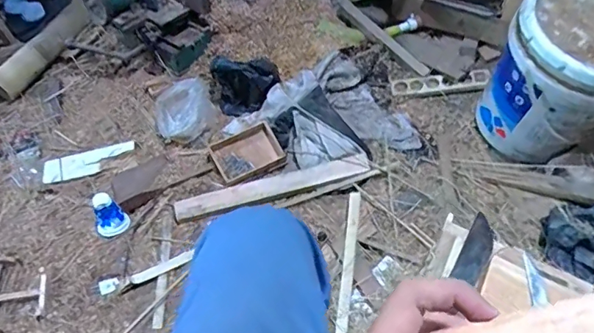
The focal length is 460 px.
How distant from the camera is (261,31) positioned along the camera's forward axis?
137.2 centimetres

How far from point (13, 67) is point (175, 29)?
1.661 feet

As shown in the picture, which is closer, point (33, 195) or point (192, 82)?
point (33, 195)

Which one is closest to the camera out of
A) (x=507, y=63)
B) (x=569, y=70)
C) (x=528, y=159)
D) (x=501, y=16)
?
(x=569, y=70)

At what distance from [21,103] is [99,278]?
588 millimetres

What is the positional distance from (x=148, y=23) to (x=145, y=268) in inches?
26.98

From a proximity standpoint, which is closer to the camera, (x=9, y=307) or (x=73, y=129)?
(x=9, y=307)

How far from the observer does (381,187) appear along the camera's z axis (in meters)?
1.07

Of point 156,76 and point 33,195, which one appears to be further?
point 156,76

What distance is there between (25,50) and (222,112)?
59.5 centimetres

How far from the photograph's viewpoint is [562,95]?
94.7cm

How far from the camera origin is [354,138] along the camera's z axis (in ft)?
3.71

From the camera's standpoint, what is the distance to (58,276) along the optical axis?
0.96 m

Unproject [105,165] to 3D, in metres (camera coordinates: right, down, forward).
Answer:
(-0.473, -0.002, 1.146)

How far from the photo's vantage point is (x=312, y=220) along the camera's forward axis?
3.447 ft

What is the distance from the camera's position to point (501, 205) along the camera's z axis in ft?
3.50

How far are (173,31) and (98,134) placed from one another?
0.36m

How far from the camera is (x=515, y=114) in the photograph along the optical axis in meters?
1.09

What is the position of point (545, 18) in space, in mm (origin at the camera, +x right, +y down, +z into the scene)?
(513, -306, 959)

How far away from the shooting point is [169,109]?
1.19 metres

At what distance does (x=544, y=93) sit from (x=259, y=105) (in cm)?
65.7

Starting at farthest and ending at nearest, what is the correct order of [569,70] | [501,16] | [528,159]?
[501,16] > [528,159] > [569,70]

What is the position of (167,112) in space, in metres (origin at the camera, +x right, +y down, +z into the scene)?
(-0.328, -0.138, 1.180)
